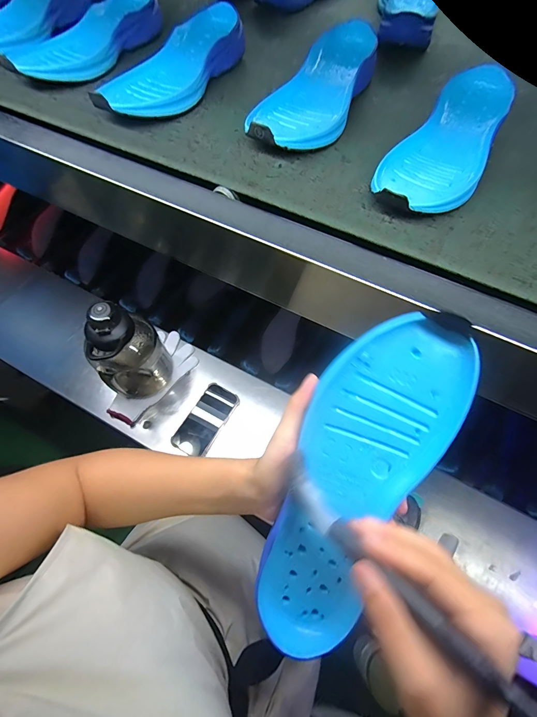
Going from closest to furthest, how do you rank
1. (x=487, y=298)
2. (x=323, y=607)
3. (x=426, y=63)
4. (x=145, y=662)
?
(x=145, y=662), (x=323, y=607), (x=487, y=298), (x=426, y=63)

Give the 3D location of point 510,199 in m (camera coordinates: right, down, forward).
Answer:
(0.268, -0.176, 0.358)

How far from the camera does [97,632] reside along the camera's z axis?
0.186 metres

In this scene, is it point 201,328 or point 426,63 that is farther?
point 201,328

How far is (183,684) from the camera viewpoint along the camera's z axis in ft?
0.647

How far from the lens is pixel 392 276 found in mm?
306

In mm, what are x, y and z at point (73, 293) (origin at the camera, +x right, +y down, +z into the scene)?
(-495, -165, 820)

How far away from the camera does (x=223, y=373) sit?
694 mm

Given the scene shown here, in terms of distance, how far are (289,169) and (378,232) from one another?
13.7 cm

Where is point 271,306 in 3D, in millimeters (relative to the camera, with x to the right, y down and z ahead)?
(8, -120, 755)

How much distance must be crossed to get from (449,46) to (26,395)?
1.395 m

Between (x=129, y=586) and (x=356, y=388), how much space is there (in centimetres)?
21.4

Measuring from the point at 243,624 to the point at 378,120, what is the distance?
64.6 cm

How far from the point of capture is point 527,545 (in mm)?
577

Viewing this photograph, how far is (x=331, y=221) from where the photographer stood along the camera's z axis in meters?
0.348

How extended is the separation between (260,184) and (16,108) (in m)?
0.354

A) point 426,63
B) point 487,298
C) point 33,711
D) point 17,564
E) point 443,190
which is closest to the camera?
point 33,711

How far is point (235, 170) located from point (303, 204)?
96 millimetres

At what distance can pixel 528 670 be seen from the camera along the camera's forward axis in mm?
521

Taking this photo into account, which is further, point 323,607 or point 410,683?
point 323,607

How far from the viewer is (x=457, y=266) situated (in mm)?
317

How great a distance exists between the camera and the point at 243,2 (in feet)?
1.888

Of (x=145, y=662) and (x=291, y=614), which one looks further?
(x=291, y=614)
